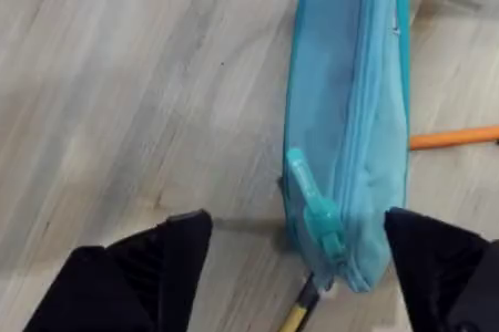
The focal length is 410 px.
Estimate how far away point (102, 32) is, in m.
0.287
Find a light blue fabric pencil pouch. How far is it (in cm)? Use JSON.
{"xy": [346, 165], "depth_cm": 21.2}
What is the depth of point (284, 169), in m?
0.292
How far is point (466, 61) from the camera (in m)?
0.314
